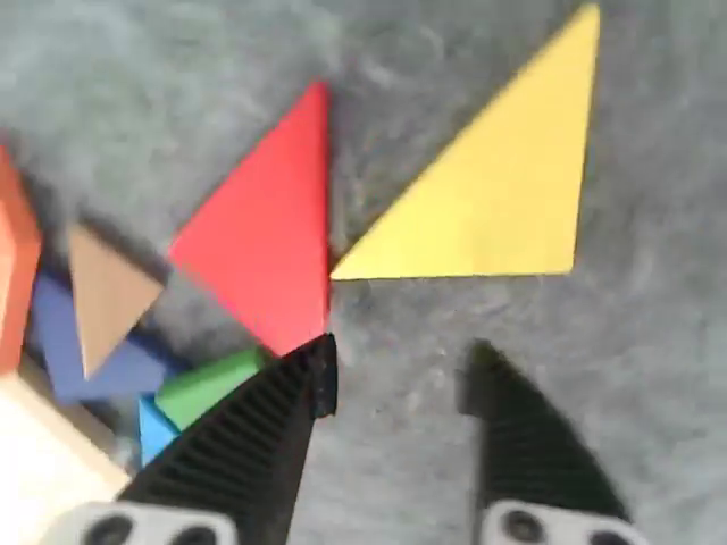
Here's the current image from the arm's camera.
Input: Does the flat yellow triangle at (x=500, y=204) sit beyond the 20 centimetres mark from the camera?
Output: nope
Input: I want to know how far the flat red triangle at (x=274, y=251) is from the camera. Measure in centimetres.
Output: roughly 15.6 centimetres
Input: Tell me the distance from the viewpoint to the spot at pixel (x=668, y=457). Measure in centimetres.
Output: roughly 17.5 centimetres
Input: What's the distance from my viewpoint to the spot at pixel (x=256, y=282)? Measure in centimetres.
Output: roughly 15.9 centimetres
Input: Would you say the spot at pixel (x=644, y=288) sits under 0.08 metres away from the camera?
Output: nope
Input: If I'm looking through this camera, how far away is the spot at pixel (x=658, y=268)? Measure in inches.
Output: roughly 6.0 inches
